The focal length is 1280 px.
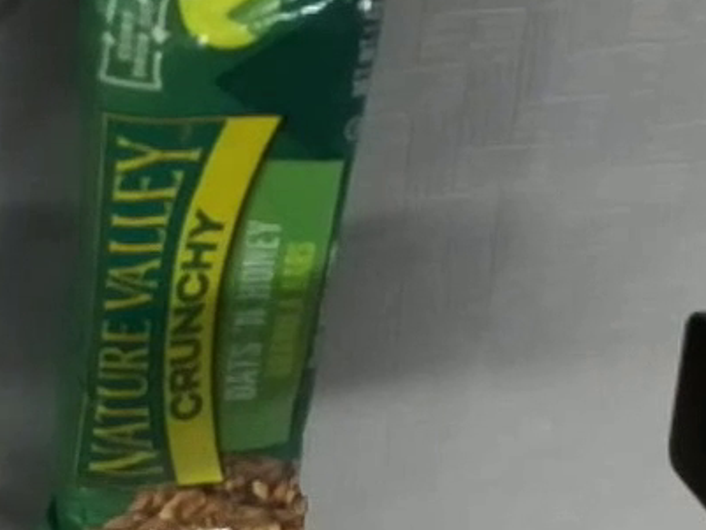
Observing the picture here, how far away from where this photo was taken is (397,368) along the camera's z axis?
243 millimetres

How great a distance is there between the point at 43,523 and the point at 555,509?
103 mm

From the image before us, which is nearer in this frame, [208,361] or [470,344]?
[208,361]

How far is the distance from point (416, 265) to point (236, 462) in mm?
48

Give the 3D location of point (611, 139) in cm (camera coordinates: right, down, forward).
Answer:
(4.2, -2.1, 22.6)

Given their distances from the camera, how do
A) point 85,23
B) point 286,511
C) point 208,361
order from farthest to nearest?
point 286,511 → point 208,361 → point 85,23

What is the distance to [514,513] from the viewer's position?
27.0 cm

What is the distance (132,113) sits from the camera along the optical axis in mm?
173

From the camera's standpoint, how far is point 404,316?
23.6 cm

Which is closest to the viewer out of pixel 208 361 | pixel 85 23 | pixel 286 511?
pixel 85 23

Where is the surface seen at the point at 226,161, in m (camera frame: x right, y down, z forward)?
(-0.018, -0.015, 0.181)

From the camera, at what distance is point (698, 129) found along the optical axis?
23.0 centimetres

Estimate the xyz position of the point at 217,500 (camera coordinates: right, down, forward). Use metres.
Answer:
(-0.023, 0.039, 0.216)

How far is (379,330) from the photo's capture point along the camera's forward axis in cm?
23.6

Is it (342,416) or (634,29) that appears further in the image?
(342,416)

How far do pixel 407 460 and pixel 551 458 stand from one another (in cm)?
2.9

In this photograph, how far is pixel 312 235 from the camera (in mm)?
194

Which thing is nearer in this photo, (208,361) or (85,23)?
(85,23)

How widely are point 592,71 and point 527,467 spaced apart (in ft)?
0.277

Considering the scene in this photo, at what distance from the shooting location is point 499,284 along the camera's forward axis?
9.35 inches

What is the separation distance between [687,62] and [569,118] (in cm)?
2.0

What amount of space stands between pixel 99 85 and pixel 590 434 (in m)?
0.133

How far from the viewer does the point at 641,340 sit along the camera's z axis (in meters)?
0.253
